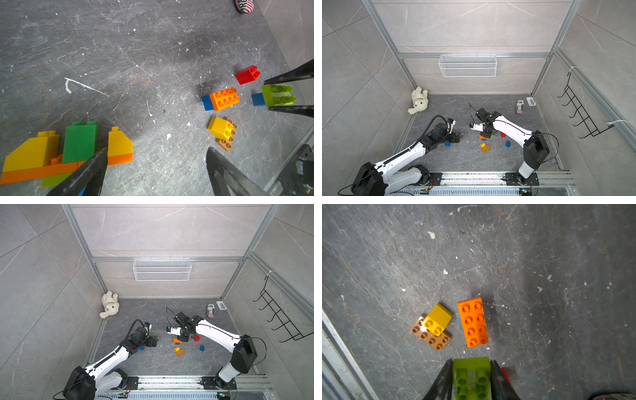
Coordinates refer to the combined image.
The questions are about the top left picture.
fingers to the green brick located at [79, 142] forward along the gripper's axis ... 1.2 inches
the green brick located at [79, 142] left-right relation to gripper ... left
